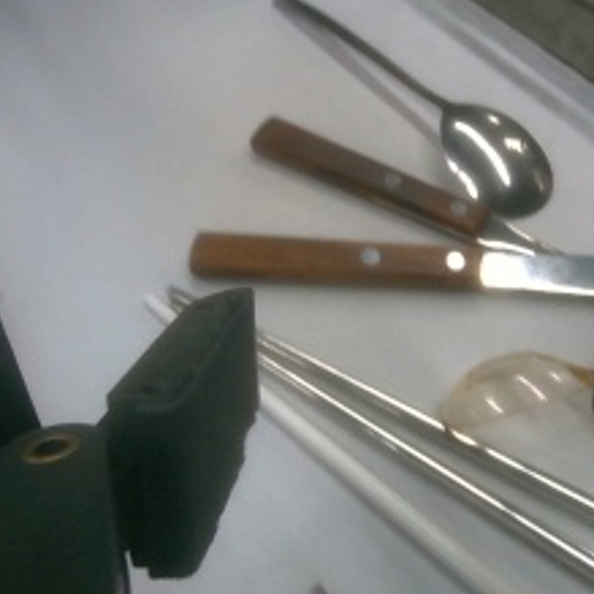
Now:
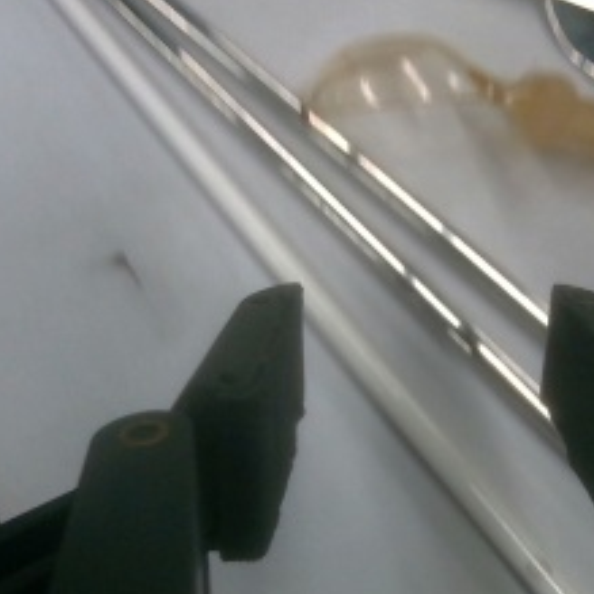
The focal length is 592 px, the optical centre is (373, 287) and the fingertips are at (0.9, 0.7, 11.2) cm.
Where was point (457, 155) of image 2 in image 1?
[576, 436]
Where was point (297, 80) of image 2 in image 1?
[436, 407]
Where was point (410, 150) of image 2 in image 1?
[539, 441]
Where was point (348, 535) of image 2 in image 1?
out of view
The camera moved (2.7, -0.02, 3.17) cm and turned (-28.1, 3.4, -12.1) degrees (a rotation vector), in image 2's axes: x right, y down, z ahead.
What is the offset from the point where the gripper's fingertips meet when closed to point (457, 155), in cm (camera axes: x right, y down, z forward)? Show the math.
In image 1: (576, 436)
Lens distortion: small
With the camera's turn undone = (576, 436) rotated by (28.1, -3.4, 12.1) degrees = (530, 177)
Disparity in x = 530 - 457 = 73 px
Pixels from centre = 530 - 373 = 157 px
Depth = (focal length · move right - pixels from centre · move ahead) / disparity = (592 · 2.7 - 157 · 3.17) / 73 = (1598.4 - 497.69) / 73 = 1100.71 / 73 = 15.1 cm
Right of the camera = (x - centre x) · depth / focal length = (457 - 373) · 15.1 / 592 = 2.1 cm
Down from the camera = (y - centre y) · depth / focal length = (155 - 287) · 15.1 / 592 = -3.4 cm
Offset = (right, down, depth) - fingertips = (2.1, -3.4, 15.1) - (0.9, 0.7, 11.2) = (1.2, -4.1, 3.9) cm
Is that point where the fingertips would close? no
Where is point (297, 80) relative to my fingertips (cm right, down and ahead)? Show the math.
In image 1: (436, 407)
Lens distortion: small
With the camera's turn undone = (436, 407) rotated by (28.1, -3.4, 12.1) degrees = (406, 119)
Disparity in x = 406 - 297 = 109 px
Pixels from centre = 406 - 373 = 33 px
Depth = (focal length · move right - pixels from centre · move ahead) / disparity = (592 · 2.7 - 33 · 3.17) / 109 = (1598.4 - 104.61) / 109 = 1493.79 / 109 = 13.7 cm
Right of the camera = (x - centre x) · depth / focal length = (297 - 373) · 13.7 / 592 = -1.8 cm
Down from the camera = (y - centre y) · depth / focal length = (80 - 287) · 13.7 / 592 = -4.8 cm
Offset = (right, down, depth) - fingertips = (-1.8, -4.8, 13.7) - (0.9, 0.7, 11.2) = (-2.7, -5.5, 2.5) cm
Is that point where the fingertips would close? no
